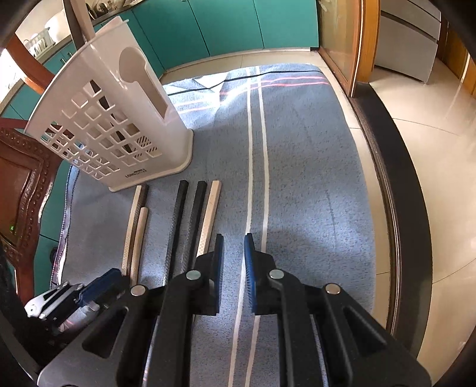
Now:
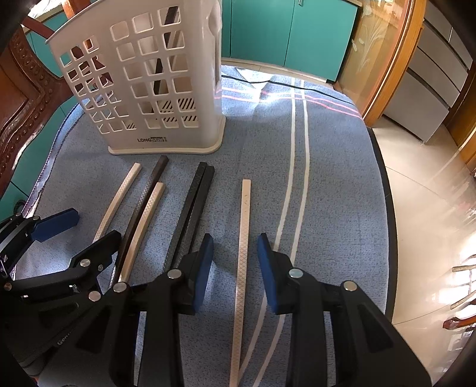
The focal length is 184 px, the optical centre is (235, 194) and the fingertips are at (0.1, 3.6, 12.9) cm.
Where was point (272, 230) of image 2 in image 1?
[241, 227]
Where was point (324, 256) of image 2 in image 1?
[296, 242]
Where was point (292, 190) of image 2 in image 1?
[254, 185]
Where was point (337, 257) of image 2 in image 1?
[310, 241]
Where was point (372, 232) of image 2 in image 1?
[345, 208]
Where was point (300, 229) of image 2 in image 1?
[267, 221]
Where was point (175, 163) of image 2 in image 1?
[158, 187]
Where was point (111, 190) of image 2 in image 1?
[120, 222]
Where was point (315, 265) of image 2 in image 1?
[288, 253]
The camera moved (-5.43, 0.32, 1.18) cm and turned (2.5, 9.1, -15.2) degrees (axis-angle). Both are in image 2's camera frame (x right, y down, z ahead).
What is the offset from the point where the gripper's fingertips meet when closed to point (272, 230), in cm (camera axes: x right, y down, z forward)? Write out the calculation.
Same point in image 1: (241, 227)
Lens distortion: small
Without the rotation = (241, 227) rotated by (-2.5, -9.1, 15.2) degrees = (202, 232)
Parallax in x = 202 − 272 = -70 px
Pixels from centre = 202 − 235 = -33 px
Depth = (focal length × move right − pixels from centre × move ahead) / parallax = (184 × (-5.43) − (-33) × 1.18) / (-70) = (-999.12 − (-38.94)) / (-70) = -960.18 / (-70) = 13.7 cm
Right of the camera ≈ 2.9 cm
Down from the camera ≈ 2.8 cm
Offset = (right, down, depth) − fingertips = (2.9, 2.8, 13.7) − (0.1, 3.6, 12.9) = (2.8, -0.8, 0.8) cm
Between the fingers? maybe
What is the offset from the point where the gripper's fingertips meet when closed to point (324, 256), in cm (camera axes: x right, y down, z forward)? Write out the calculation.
Same point in image 1: (296, 242)
Lens distortion: too large to triangulate
Depth ≈ 11.9 cm
Right of the camera ≈ 6.6 cm
Down from the camera ≈ 4.6 cm
Offset = (right, down, depth) − fingertips = (6.6, 4.6, 11.9) − (0.1, 3.6, 12.9) = (6.5, 1.0, -1.0) cm
Between the fingers? no
